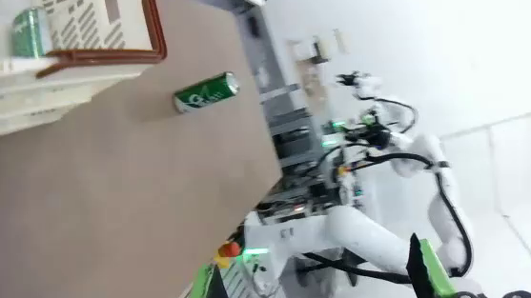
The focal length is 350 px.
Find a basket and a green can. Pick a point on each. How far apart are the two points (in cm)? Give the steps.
Basket: pixel (86, 1), depth ≈ 32.5 cm
Green can: pixel (206, 93), depth ≈ 65.5 cm
Difference across the image ≈ 8.8 cm
Depth difference = 65.5 − 32.5 = 33.0 cm
Distance = √(difference across the image² + depth difference²) = √(8.8² + 33.0²) = 34.2 cm
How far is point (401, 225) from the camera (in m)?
3.700
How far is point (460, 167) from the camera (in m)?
3.923
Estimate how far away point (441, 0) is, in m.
3.293
